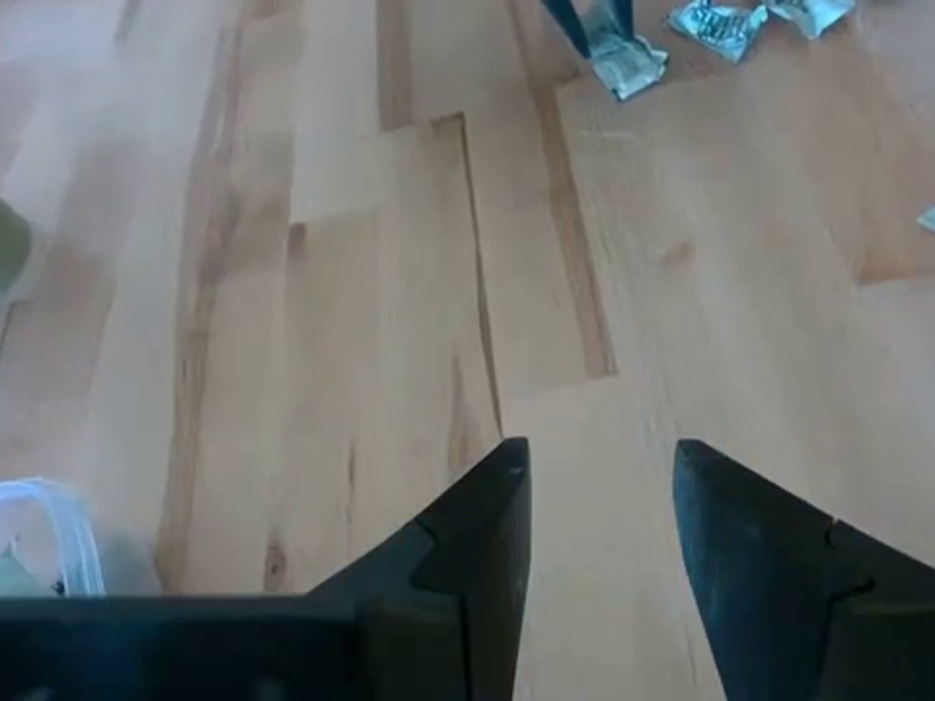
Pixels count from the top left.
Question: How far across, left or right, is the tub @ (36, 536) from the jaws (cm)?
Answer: left 20.4

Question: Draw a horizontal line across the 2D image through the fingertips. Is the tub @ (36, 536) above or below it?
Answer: below

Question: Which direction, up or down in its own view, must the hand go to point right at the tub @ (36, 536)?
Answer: down

